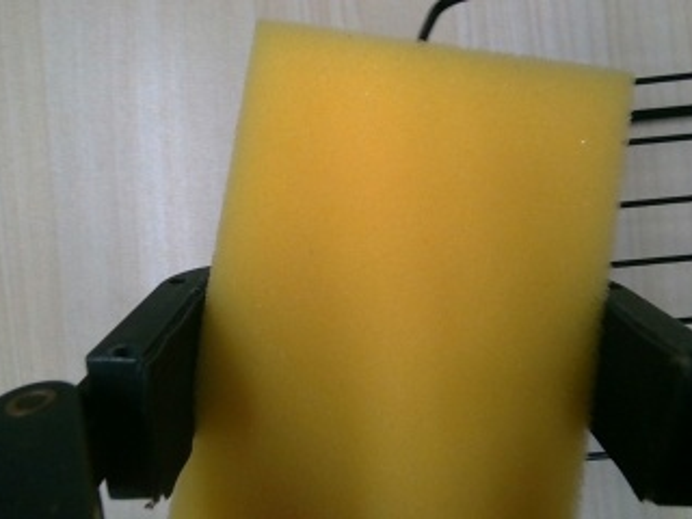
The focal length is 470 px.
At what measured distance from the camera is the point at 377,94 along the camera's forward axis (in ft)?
0.243

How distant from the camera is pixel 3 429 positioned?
5.6 centimetres

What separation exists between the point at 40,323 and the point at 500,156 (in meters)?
0.174

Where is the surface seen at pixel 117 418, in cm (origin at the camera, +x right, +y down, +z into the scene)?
(-3.2, 2.2, 6.5)

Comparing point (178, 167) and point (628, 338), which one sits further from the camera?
point (178, 167)

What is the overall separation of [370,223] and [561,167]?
0.032m

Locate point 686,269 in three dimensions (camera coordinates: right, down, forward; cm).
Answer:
(12.3, 0.3, 17.0)

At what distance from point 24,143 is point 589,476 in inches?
9.55

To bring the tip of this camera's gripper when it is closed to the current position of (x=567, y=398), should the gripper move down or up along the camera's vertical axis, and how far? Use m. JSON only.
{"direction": "down", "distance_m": 0.017}

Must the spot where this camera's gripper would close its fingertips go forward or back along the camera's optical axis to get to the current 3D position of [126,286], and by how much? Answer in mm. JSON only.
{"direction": "forward", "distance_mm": 60}

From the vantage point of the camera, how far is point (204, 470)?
0.081 m

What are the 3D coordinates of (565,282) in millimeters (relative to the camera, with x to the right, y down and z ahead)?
(36, 4, 77)

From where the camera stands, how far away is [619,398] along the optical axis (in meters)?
0.077

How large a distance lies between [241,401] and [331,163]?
42mm

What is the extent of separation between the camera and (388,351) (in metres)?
0.076

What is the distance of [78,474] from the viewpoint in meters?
0.050

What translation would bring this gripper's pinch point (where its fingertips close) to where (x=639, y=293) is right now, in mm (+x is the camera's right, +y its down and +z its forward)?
(99, 6, 58)

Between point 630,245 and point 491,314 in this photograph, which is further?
point 630,245

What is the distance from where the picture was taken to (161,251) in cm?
17.3

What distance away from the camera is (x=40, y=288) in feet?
0.567

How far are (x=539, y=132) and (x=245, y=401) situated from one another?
65 millimetres

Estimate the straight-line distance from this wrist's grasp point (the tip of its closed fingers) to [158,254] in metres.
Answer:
0.098

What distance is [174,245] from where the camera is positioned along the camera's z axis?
0.568 ft

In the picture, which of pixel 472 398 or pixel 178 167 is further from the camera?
pixel 178 167
